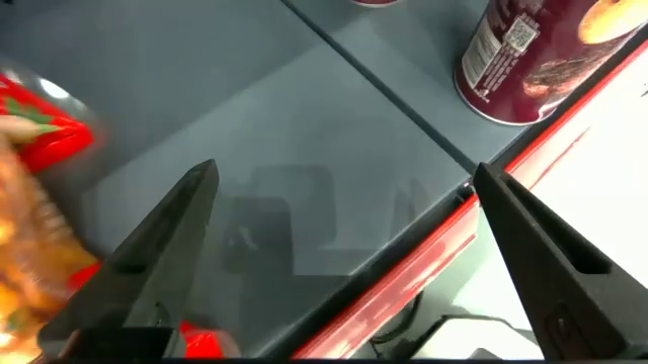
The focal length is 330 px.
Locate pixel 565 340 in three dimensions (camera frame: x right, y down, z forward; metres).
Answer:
(0.061, 0.038, 0.084)

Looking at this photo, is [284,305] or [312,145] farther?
[312,145]

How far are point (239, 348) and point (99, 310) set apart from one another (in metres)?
0.10

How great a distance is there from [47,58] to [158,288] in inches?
9.29

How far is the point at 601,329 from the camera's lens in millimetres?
73

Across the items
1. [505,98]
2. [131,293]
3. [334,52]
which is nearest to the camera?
[131,293]

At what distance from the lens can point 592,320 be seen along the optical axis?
7.5 centimetres

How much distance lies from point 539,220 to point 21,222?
0.18 metres

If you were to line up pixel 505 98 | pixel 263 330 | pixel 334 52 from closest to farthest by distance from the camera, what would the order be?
pixel 263 330 < pixel 505 98 < pixel 334 52

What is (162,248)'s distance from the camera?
85mm

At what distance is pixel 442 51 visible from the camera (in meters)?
0.23

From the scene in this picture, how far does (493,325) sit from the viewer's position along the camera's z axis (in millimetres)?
937

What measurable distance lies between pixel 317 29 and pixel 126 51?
134mm

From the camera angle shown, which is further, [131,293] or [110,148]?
[110,148]

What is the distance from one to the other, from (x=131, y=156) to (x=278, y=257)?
0.11m

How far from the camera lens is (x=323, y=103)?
21.4 cm

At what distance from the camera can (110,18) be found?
241 millimetres

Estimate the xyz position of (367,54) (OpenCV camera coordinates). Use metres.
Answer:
(0.031, -0.094, 0.230)

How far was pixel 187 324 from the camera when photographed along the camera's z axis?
0.16 meters

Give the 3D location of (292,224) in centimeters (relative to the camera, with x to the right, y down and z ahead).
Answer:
(-1.7, 1.9, 18.1)

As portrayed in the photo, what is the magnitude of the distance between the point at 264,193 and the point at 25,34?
0.21 metres

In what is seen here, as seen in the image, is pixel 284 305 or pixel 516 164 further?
pixel 516 164

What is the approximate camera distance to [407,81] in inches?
8.70
